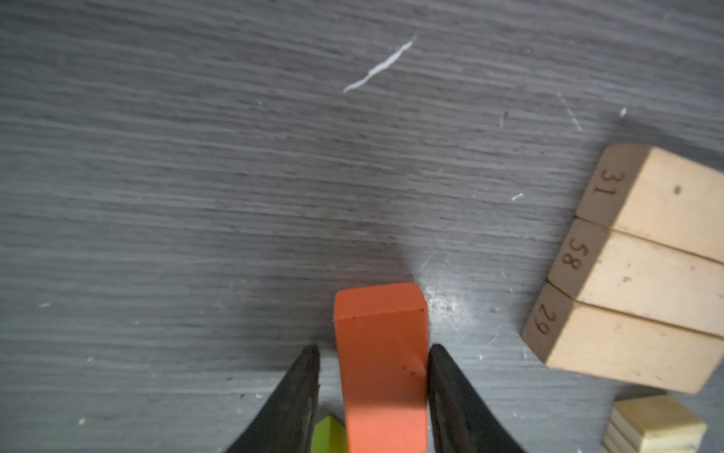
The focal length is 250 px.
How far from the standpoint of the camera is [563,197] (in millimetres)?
91

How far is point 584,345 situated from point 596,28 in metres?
0.098

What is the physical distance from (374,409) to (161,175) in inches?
3.73

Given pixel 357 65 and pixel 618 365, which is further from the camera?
pixel 618 365

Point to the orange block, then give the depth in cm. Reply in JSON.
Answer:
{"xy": [382, 373], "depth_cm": 7.9}

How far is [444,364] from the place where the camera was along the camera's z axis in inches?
3.19

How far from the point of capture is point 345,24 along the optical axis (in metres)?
0.071

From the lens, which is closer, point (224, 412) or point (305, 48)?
point (305, 48)

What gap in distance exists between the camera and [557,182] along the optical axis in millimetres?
89

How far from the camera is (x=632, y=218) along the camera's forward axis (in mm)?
79

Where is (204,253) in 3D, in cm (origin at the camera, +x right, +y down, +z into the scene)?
(-5.4, 1.1, 8.3)

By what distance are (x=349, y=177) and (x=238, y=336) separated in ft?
0.220

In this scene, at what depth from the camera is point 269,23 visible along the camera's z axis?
69mm

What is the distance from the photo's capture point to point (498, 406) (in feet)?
0.372

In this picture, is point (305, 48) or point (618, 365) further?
point (618, 365)

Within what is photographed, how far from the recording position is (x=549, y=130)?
84 millimetres

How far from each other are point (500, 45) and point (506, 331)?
0.097m

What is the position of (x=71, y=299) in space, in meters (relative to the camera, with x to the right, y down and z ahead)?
(-0.096, 0.025, 0.082)
